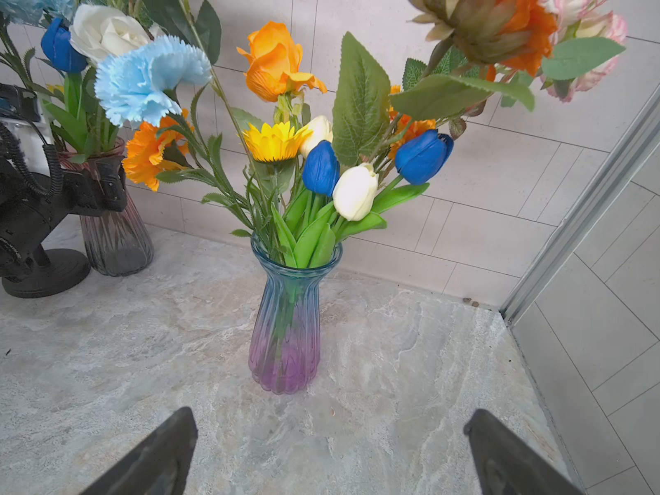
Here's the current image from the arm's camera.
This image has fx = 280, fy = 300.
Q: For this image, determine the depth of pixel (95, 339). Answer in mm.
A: I'd estimate 415 millimetres.
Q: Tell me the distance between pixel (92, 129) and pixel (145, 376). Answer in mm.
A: I get 317 millimetres.
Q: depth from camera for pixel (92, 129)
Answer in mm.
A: About 372 millimetres from the camera.
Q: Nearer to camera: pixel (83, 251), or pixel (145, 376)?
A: Pixel (145, 376), I think.
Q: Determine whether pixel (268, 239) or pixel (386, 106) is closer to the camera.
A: That would be pixel (386, 106).
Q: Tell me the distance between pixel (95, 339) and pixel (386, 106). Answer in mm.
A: That's roughly 501 millimetres.
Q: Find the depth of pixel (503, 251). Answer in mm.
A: About 570 millimetres.
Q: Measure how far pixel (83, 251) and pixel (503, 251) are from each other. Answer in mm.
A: Approximately 849 millimetres.
